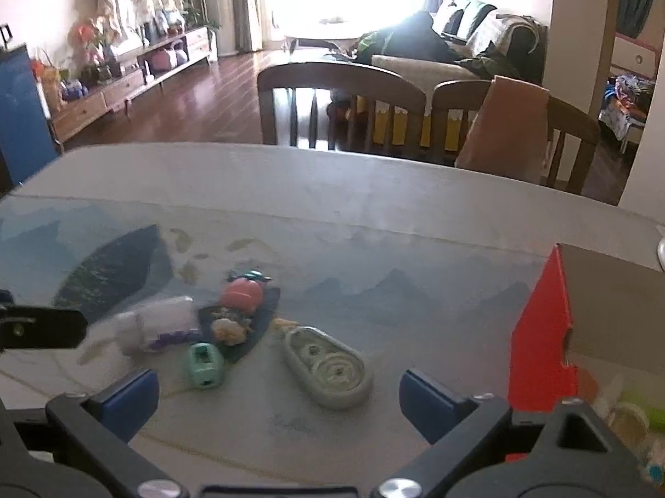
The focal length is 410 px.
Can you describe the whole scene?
Several small objects, including a grey rounded one and a small teal one, lie on a table covered with a landscape-patterned cloth or mat, and an open red box stands on the right. Two wooden chairs are on the far side of the table, one with a pinkish cloth over its back. Beyond them is a room with a dark wooden floor, a long low cabinet on the left and a bright window.

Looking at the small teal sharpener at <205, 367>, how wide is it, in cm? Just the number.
2.9

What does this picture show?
A gripper is held over a dining table with a few small items and an open red box on it, with a living area behind.

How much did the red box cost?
The photo doesn't show what the red box cost, so I can't tell.

